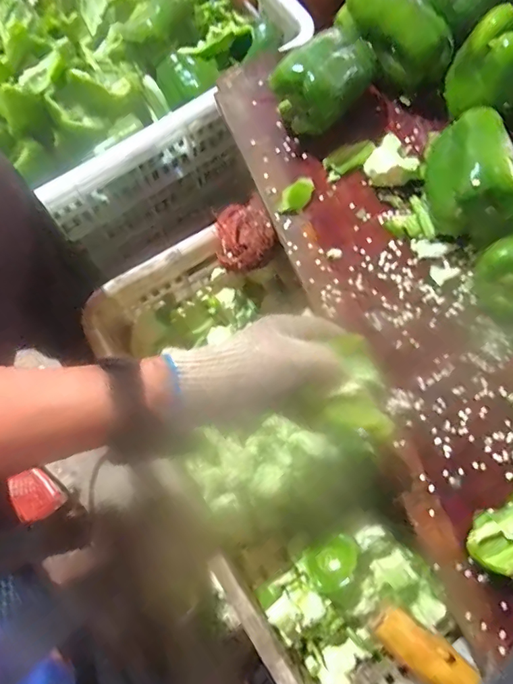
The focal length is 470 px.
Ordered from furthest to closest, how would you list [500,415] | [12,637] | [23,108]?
[23,108], [500,415], [12,637]

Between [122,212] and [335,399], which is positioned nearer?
[335,399]

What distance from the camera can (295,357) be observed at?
0.34m

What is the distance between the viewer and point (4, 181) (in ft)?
1.69

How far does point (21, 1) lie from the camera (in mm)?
663

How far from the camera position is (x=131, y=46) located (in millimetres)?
629

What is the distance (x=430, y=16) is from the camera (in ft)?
1.50

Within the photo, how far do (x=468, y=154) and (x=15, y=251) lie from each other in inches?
21.89

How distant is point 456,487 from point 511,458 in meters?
0.05

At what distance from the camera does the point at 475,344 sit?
0.43m

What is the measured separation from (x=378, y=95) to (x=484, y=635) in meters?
0.50

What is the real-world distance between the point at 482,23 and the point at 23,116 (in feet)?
1.73

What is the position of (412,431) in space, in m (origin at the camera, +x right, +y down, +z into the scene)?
(0.136, 0.078, 0.410)

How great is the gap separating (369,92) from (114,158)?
0.31m

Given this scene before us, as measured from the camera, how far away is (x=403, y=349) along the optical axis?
0.43m

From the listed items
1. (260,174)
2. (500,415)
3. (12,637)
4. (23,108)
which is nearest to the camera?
(12,637)

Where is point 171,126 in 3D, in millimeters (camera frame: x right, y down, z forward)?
(-108, -272, 593)

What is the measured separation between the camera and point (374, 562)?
50.9cm

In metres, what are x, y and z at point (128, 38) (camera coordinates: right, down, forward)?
(-0.170, -0.403, 0.624)

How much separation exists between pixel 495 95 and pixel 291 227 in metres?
0.22

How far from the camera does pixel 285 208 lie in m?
0.46

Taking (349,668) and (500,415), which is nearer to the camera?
(500,415)

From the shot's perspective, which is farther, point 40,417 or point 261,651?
point 261,651
